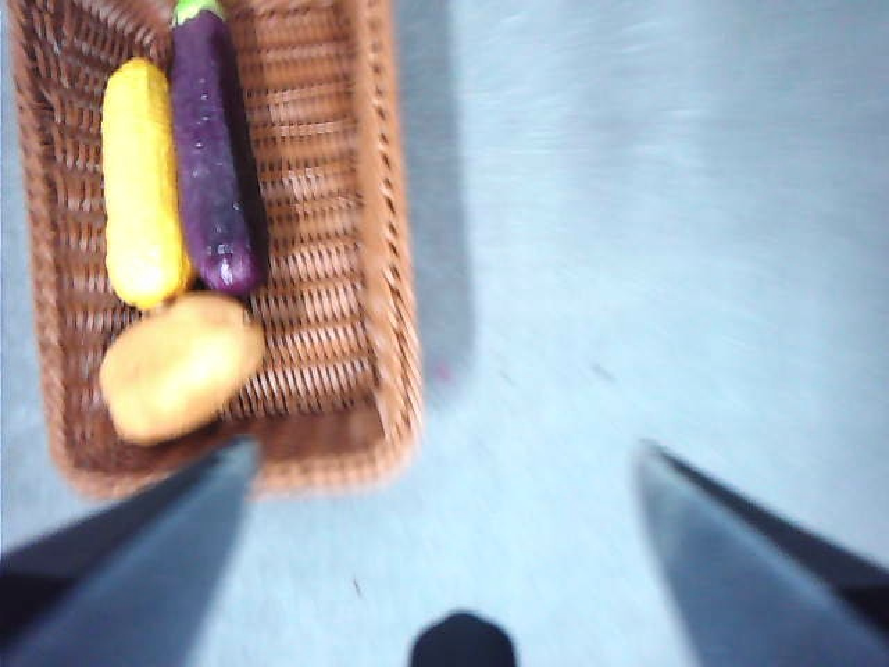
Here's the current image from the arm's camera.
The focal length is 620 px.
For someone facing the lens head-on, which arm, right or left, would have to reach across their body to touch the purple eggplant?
left
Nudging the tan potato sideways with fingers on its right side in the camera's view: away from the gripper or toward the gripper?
away from the gripper
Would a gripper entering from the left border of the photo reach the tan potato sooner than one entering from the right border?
yes
